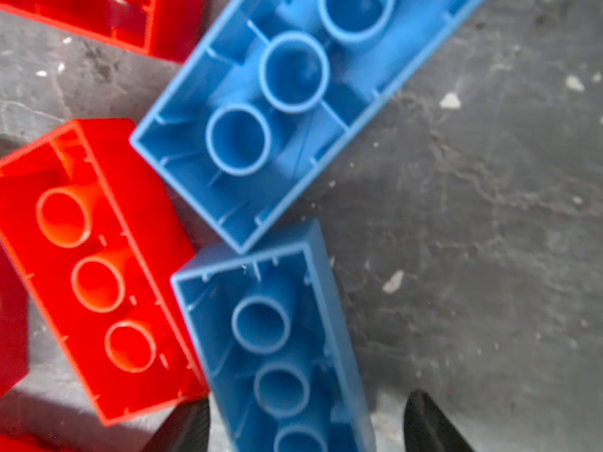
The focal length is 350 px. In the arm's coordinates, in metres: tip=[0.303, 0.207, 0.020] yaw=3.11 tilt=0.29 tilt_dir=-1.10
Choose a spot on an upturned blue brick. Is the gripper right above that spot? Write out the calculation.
Upturned blue brick: at (279, 368)
Where the gripper would land: (305, 404)
Error right in the image ≈ -0.005 m
Error up in the image ≈ 0.017 m
Image right, in the arm's axes = (cos(yaw), sin(yaw)) = (cos(3.11), sin(3.11)) = (-1.000, 0.032)
Image up, in the arm's axes = (-sin(yaw), cos(yaw)) = (-0.032, -1.000)
Move = error right × image right + error up × image up = -0.005 × (-1.000, 0.032) + 0.017 × (-0.032, -1.000) = (0.004, -0.017) m
Goal = tip + move = (0.303, 0.207) + (0.004, -0.017) = (0.307, 0.190) m
Distance to move = √(0.004² + (-0.017)²) = 0.017 m
Lined up (within 0.02 m)? 0.017 < 0.02, so yes
